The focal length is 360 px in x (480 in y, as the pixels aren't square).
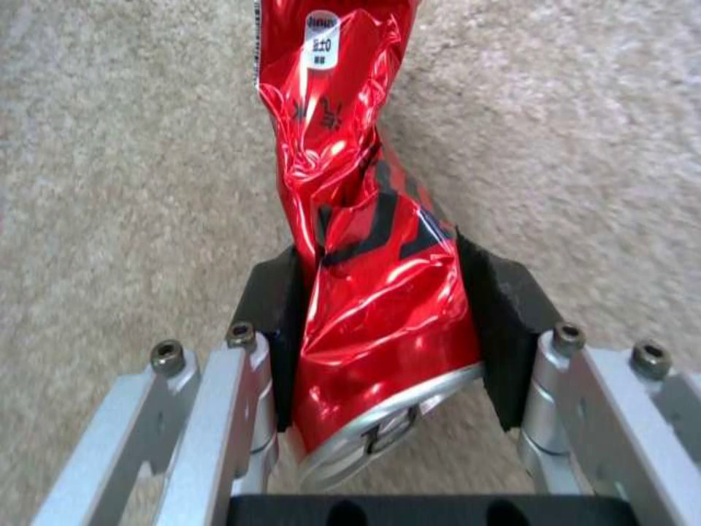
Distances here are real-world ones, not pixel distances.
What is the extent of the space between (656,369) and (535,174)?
0.087 m

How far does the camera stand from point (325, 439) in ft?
0.291

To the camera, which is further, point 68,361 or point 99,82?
point 99,82

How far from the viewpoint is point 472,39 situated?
15.8 centimetres

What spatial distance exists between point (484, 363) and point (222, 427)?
0.239 feet

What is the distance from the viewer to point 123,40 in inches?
6.87

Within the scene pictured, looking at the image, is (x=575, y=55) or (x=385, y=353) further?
(x=575, y=55)

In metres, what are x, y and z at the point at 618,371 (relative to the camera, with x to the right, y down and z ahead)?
(0.049, 0.015, 0.065)

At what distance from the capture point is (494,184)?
14.3cm

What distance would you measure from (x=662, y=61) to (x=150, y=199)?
8.91 inches

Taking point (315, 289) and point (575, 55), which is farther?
point (575, 55)

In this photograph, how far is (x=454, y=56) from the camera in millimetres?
156

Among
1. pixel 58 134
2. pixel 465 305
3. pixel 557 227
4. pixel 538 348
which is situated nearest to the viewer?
pixel 538 348

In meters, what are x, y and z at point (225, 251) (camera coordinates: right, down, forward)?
(-0.053, -0.004, 0.149)

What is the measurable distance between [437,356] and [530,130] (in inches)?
3.79

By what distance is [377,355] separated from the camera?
9.1cm

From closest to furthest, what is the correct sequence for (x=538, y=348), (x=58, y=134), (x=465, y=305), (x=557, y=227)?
(x=538, y=348) < (x=465, y=305) < (x=557, y=227) < (x=58, y=134)

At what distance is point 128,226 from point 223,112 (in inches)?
2.20

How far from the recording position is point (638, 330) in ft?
0.428

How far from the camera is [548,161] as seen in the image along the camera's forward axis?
145 millimetres

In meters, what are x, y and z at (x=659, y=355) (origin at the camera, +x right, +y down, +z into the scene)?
(0.063, 0.014, 0.072)

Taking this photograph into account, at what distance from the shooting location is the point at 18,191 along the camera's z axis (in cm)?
15.9

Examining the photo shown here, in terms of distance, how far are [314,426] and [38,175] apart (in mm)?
162
